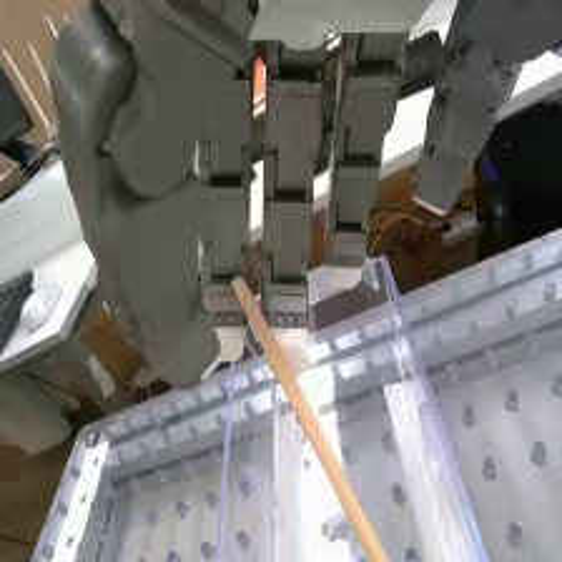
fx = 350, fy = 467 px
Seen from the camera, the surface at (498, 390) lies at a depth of 10 in.
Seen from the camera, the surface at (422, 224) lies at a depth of 59 in.
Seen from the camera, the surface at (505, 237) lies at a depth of 38 in.
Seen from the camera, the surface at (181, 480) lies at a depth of 12 in.
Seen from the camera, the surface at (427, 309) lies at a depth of 10 in.
